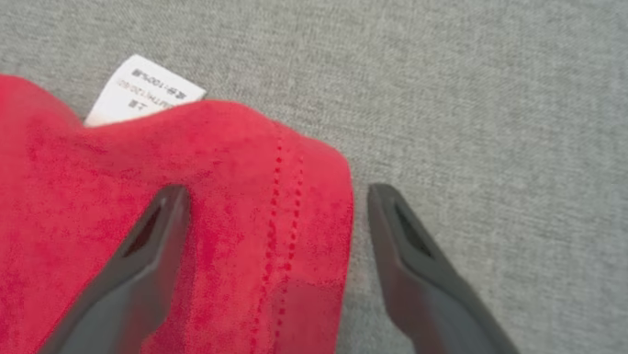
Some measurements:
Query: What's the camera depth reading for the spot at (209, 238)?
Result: 10.5cm.
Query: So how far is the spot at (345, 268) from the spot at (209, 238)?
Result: About 3.2cm.
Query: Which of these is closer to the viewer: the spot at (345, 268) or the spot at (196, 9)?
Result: Looks like the spot at (345, 268).
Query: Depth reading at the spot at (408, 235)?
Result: About 9.2cm from the camera.
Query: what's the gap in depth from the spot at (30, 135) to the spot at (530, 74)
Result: 2.7cm.
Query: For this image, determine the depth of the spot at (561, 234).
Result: Around 12.3cm.
